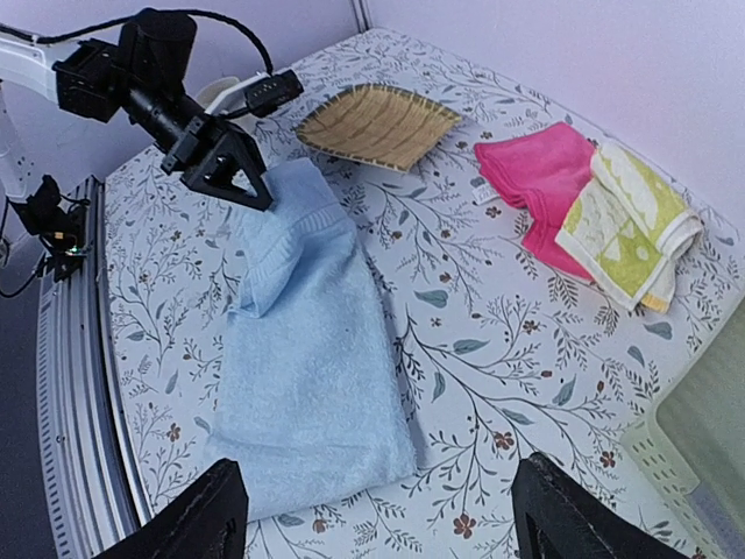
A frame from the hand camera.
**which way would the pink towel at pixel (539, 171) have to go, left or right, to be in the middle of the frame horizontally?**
Left.

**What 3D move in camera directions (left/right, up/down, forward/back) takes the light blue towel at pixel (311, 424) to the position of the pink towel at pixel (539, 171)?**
Right: 24.1 cm, up: 24.8 cm and forward: 8.1 cm.

